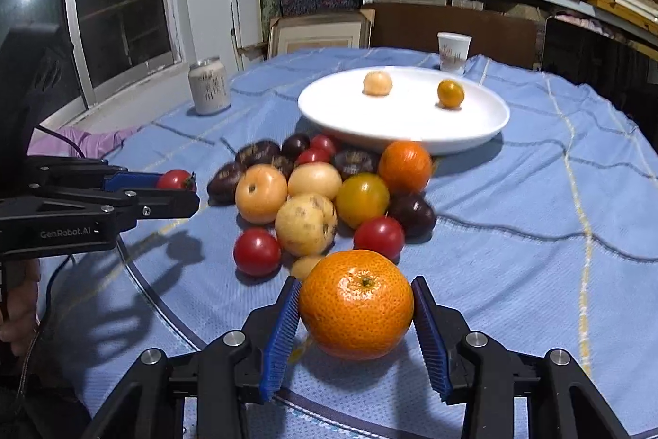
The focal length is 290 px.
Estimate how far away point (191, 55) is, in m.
1.19
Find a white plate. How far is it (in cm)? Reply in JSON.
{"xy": [335, 102], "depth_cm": 38.1}
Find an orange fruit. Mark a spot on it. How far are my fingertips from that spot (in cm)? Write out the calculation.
Where the fingertips would meet: at (359, 290), depth ~ 12.9 cm
Orange fruit: at (356, 298), depth ~ 10.0 cm
Forward = object depth - fingertip depth = 10.0 - 12.9 = -2.9 cm
Right of the fingertips ~ -0.1 cm
Down from the fingertips ~ -0.5 cm
Total distance = sqrt(forward**2 + right**2 + down**2) = sqrt((-2.9)**2 + (-0.1)**2 + (-0.5)**2) = 2.9 cm
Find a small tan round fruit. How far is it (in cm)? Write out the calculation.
Pixel: (261, 189)
Edge pixels: (244, 220), (276, 169)
Span in the image = sqrt((276 - 244)**2 + (220 - 169)**2) = 60 px
True span ~ 4.4 cm
Depth = focal length * true span / span in the image = 290 * 4.4 / 60 = 21.3 cm
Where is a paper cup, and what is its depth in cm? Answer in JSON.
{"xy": [453, 46], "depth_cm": 50.7}
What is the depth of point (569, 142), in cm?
29.1
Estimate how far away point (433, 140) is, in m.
0.24
